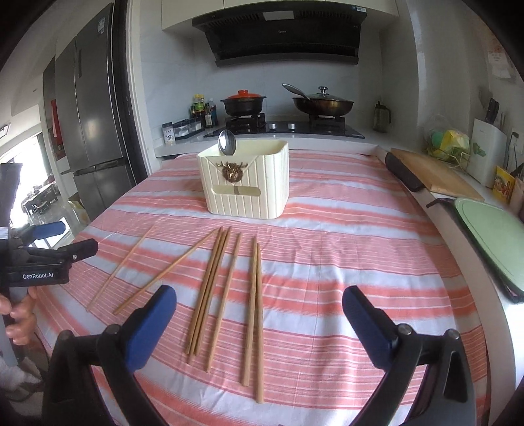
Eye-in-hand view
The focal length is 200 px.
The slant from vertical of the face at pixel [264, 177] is 1 deg.
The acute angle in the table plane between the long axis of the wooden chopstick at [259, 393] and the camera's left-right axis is 89 deg.
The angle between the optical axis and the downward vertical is 57 deg.
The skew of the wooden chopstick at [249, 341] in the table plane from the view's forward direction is 4 deg.
